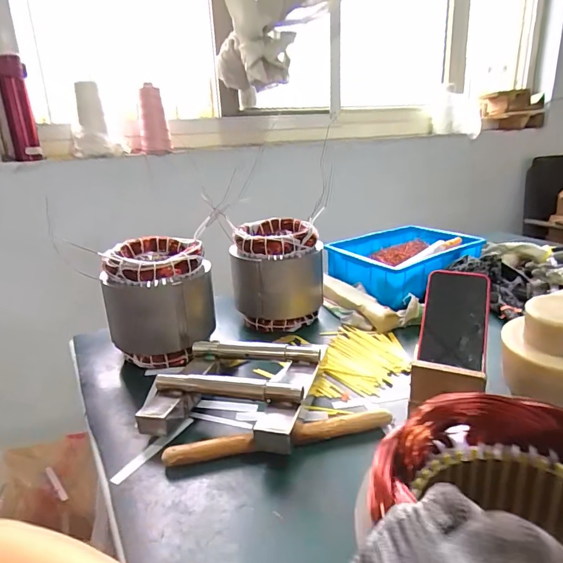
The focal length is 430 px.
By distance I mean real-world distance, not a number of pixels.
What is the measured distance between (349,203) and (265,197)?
1.516 ft

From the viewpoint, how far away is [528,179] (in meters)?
1.814

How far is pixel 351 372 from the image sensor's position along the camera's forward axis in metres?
0.584

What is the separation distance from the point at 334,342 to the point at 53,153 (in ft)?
2.748

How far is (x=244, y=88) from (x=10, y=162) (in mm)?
581

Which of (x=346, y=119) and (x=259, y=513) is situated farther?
(x=346, y=119)

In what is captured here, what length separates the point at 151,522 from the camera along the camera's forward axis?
38.5 centimetres

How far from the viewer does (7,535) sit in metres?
0.248

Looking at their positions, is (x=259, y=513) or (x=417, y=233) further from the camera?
(x=417, y=233)

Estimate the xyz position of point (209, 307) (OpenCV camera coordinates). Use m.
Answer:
(-0.108, 0.039, 0.638)

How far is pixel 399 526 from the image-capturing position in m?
0.165

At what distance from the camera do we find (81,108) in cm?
97.0

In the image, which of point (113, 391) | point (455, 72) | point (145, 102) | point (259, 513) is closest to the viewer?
point (259, 513)

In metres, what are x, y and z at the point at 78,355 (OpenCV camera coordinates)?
(-0.312, 0.114, 0.656)

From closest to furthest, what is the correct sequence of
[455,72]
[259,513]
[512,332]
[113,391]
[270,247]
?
[259,513] < [512,332] < [113,391] < [270,247] < [455,72]

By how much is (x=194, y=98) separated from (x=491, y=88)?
1.601m

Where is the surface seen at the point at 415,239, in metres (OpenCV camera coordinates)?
(0.293, -0.092, 0.929)

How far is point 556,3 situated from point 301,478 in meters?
2.202

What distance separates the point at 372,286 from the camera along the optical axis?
80.0 cm

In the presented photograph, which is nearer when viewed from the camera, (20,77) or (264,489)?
(264,489)

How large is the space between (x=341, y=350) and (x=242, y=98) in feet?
2.643

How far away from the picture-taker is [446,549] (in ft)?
0.473

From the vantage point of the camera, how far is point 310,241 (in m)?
0.675
